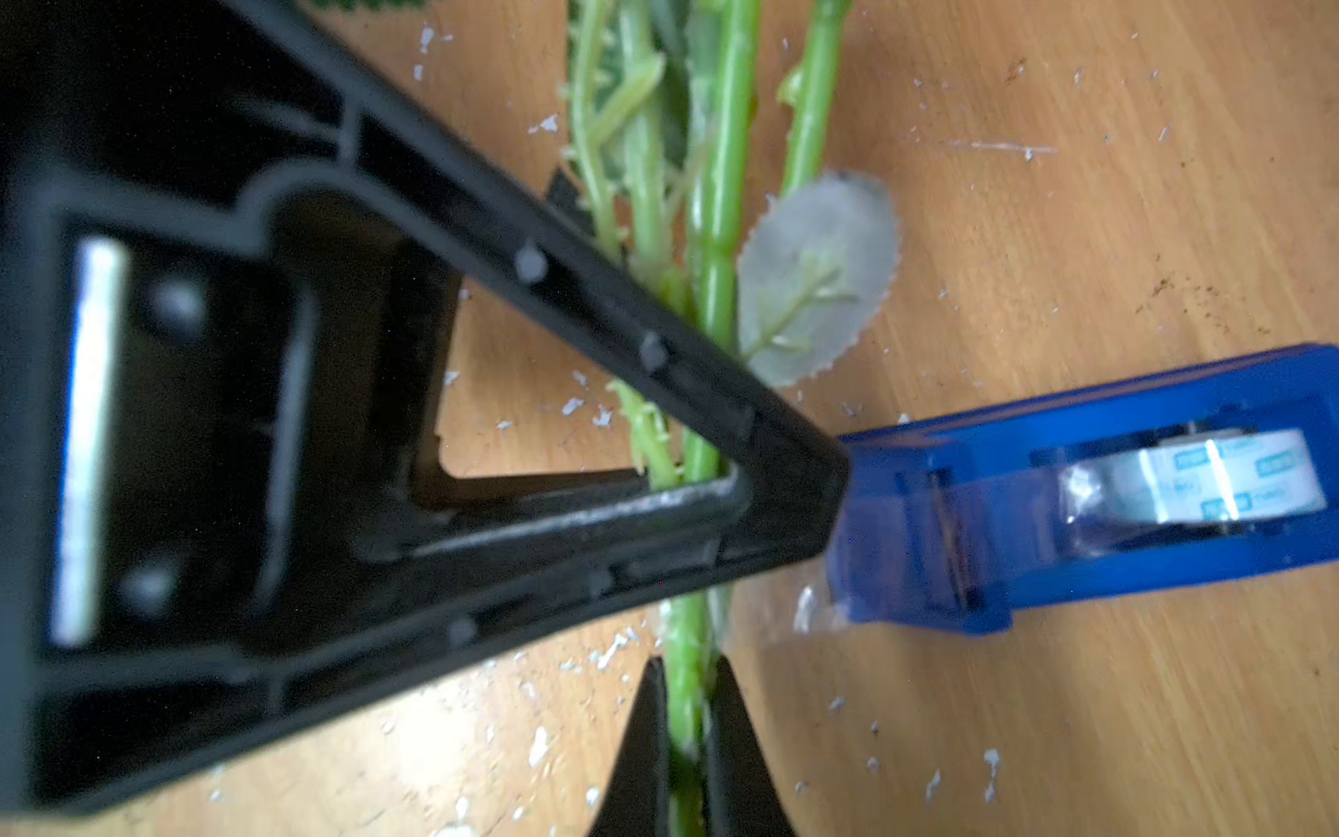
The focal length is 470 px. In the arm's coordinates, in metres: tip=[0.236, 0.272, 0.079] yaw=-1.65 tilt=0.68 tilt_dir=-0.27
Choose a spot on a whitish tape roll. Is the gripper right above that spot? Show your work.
Whitish tape roll: pixel (1220, 478)
Spot straight below the gripper: (678, 682)
Error right in the picture ≈ 0.150 m
Error up in the picture ≈ 0.041 m
Picture right, in the arm's axes = (cos(yaw), sin(yaw)) = (cos(-1.65), sin(-1.65)) = (-0.079, -0.997)
Picture up, in the arm's axes = (-sin(yaw), cos(yaw)) = (0.997, -0.079)
Move = error right × picture right + error up × picture up = 0.150 × (-0.079, -0.997) + 0.041 × (0.997, -0.079) = (0.029, -0.153) m
Goal = tip + move = (0.236, 0.272) + (0.029, -0.153) = (0.265, 0.119) m
Length of the move = √(0.029² + (-0.153)²) = 0.156 m
Lined up (within 0.02 m)? 0.156 ≥ 0.02, so no
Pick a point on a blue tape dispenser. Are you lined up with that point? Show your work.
Blue tape dispenser: pixel (1160, 480)
Spot straight below the gripper: (678, 682)
Error right in the picture ≈ 0.137 m
Error up in the picture ≈ 0.040 m
Picture right, in the arm's axes = (cos(yaw), sin(yaw)) = (cos(-1.65), sin(-1.65)) = (-0.079, -0.997)
Picture up, in the arm's axes = (-sin(yaw), cos(yaw)) = (0.997, -0.079)
Move = error right × picture right + error up × picture up = 0.137 × (-0.079, -0.997) + 0.040 × (0.997, -0.079) = (0.029, -0.140) m
Goal = tip + move = (0.236, 0.272) + (0.029, -0.140) = (0.265, 0.132) m
Length of the move = √(0.029² + (-0.140)²) = 0.143 m
Lined up (within 0.02 m)? 0.143 ≥ 0.02, so no
